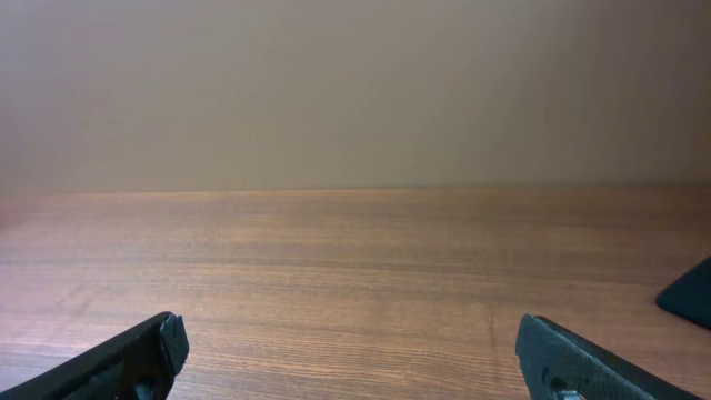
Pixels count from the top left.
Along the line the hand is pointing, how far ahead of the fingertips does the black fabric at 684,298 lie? 19.9 cm
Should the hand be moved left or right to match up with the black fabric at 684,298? right
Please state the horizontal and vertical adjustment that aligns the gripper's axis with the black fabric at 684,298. right: 31.3 cm and down: 15.5 cm
